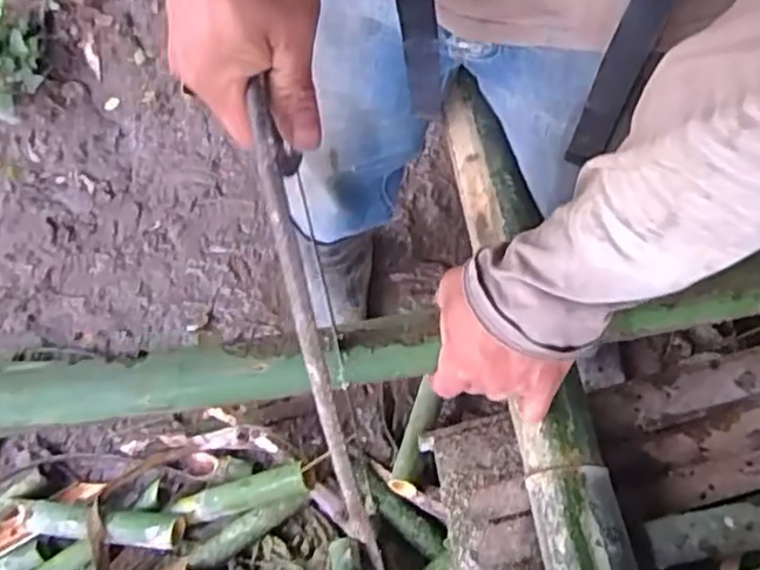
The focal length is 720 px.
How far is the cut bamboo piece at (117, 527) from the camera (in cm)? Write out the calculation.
Endpoints: (18, 515), (181, 534)
Real size ≈ 23.7 cm
Size in pixels = √((181 - 18)² + (534 - 515)²) = 164 px
Distance = focal length × real size / size in pixels = 720 × 23.7 / 164 = 104.0 cm
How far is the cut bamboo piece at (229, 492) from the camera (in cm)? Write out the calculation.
Endpoints: (172, 511), (302, 471)
Real size ≈ 19.6 cm
Size in pixels = √((302 - 172)² + (511 - 471)²) = 136 px
Distance = focal length × real size / size in pixels = 720 × 19.6 / 136 = 103.8 cm
